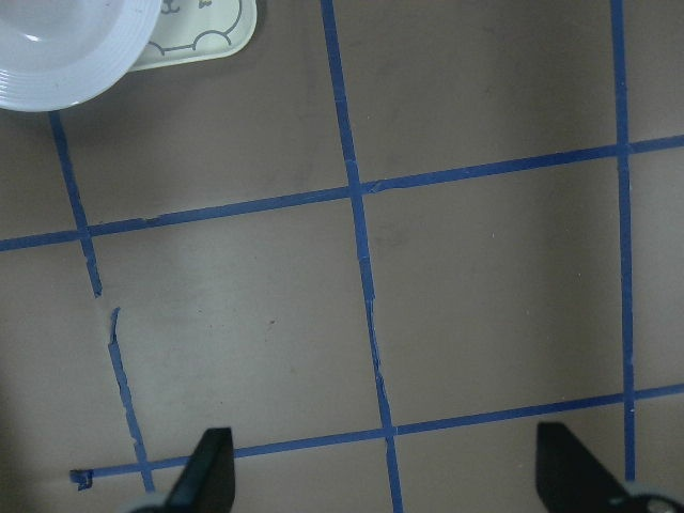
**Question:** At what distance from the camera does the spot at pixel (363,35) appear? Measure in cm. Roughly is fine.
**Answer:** 41cm

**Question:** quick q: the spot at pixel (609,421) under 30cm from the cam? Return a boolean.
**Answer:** false

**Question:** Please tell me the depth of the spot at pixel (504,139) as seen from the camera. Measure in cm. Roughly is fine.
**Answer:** 43cm

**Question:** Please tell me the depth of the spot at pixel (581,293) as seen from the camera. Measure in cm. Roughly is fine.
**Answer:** 46cm

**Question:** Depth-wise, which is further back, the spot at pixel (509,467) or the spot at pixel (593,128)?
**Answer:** the spot at pixel (509,467)

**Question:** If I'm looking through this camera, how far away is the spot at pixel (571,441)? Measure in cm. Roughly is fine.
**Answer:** 13cm

